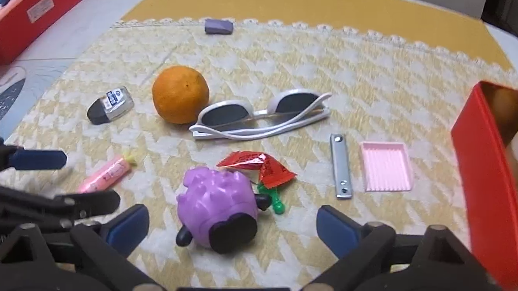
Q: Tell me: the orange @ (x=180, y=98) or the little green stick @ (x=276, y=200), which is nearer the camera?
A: The little green stick
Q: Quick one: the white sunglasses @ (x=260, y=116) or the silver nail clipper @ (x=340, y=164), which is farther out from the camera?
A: The white sunglasses
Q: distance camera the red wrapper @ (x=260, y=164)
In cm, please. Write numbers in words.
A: Twenty-two centimetres
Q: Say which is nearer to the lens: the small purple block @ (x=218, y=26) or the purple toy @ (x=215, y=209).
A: The purple toy
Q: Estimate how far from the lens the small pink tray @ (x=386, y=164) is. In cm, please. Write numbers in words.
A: Twenty-two centimetres
